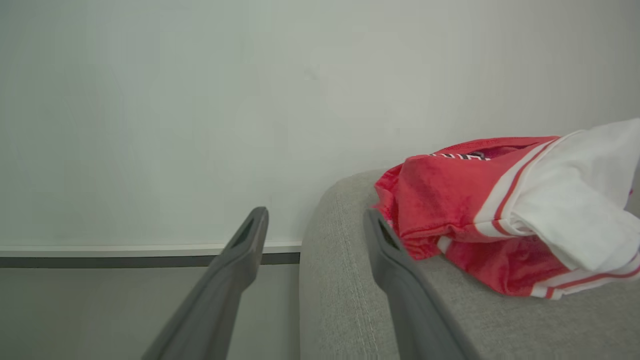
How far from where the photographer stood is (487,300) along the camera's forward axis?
6.29 inches

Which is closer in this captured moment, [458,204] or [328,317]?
[458,204]

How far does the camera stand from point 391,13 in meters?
0.338

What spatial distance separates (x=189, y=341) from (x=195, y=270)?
0.588m

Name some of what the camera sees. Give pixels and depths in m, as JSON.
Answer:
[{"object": "seat", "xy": [350, 280], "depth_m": 0.206}, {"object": "dark baseboard", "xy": [100, 259], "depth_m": 0.545}]

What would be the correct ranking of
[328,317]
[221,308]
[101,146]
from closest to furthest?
[221,308] → [328,317] → [101,146]

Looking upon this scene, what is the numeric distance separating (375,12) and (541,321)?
0.396 m

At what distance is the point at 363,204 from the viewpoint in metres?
0.267

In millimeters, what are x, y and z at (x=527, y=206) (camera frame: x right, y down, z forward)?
(121, 3, 135)

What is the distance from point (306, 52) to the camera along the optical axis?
35.8 cm

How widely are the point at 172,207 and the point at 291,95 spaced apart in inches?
12.89

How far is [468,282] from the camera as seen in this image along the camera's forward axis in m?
0.171

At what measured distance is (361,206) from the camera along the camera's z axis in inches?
10.49

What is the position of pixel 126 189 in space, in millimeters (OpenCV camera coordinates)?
(-364, -20, 458)

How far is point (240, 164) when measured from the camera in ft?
1.483

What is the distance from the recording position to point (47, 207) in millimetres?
461

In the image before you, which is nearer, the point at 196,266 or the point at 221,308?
the point at 221,308

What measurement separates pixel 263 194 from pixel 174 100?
219 mm
